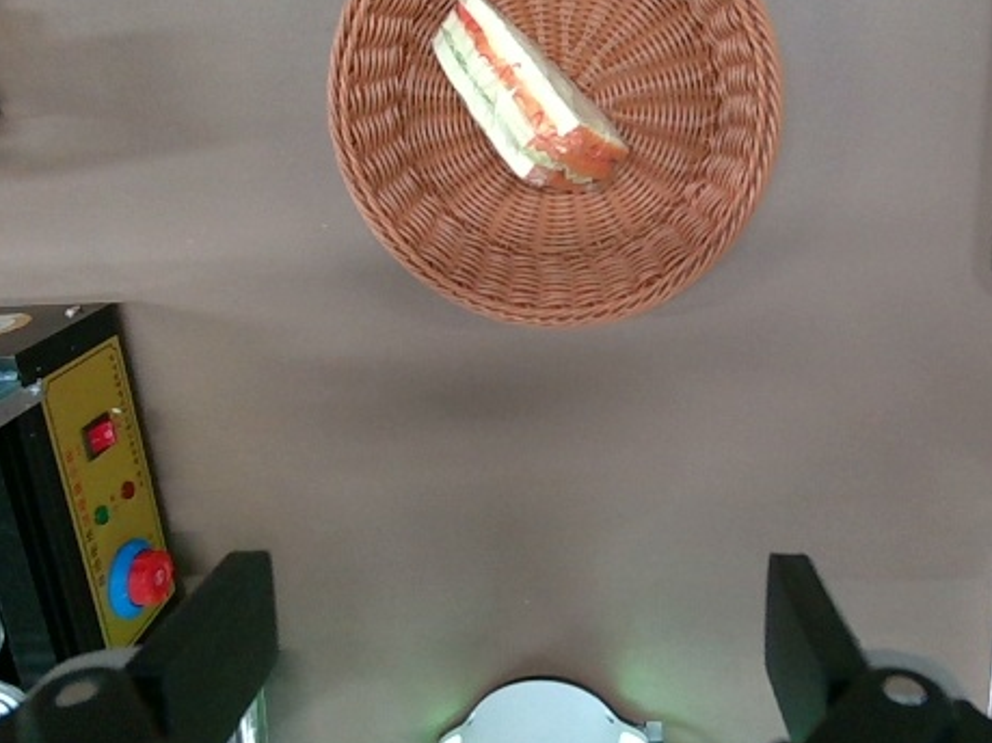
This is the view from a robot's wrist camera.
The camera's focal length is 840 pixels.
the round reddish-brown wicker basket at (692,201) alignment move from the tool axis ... 3 inches to the right and 2 inches up
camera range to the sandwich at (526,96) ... 19 inches
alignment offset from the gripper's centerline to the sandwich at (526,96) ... 1 inch to the left and 4 inches up
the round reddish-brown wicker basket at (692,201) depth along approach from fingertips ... 17 inches
